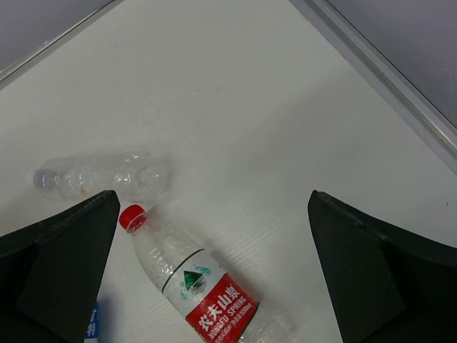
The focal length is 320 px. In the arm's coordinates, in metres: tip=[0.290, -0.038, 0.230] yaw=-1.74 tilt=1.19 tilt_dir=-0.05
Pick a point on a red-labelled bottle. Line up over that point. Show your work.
Red-labelled bottle: pixel (218, 308)
Going straight down, the gripper lands at: (272, 233)
Offset right in the image ≈ -0.049 m
Offset up in the image ≈ -0.072 m
Image right, in the arm's axes = (cos(yaw), sin(yaw)) = (cos(-1.74), sin(-1.74)) = (-0.168, -0.986)
Image up, in the arm's axes = (-sin(yaw), cos(yaw)) = (0.986, -0.168)
Move = offset right * image right + offset up * image up = -0.049 * (-0.168, -0.986) + (-0.072) * (0.986, -0.168) = (-0.063, 0.060) m
Target = tip + move = (0.290, -0.038) + (-0.063, 0.060) = (0.227, 0.022) m
Distance to move = sqrt((-0.063)^2 + 0.060^2) = 0.087 m
Lined up before moving (within 0.02 m)? 0.087 >= 0.02, so no
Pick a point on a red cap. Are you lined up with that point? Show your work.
Red cap: pixel (134, 212)
Going straight down, the gripper lands at: (272, 233)
Offset right in the image ≈ -0.157 m
Offset up in the image ≈ 0.024 m
Image right, in the arm's axes = (cos(yaw), sin(yaw)) = (cos(-1.74), sin(-1.74)) = (-0.168, -0.986)
Image up, in the arm's axes = (-sin(yaw), cos(yaw)) = (0.986, -0.168)
Move = offset right * image right + offset up * image up = -0.157 * (-0.168, -0.986) + 0.024 * (0.986, -0.168) = (0.050, 0.151) m
Target = tip + move = (0.290, -0.038) + (0.050, 0.151) = (0.340, 0.113) m
Distance to move = sqrt(0.050^2 + 0.151^2) = 0.159 m
Lined up (within 0.02 m)? 0.159 >= 0.02, so no
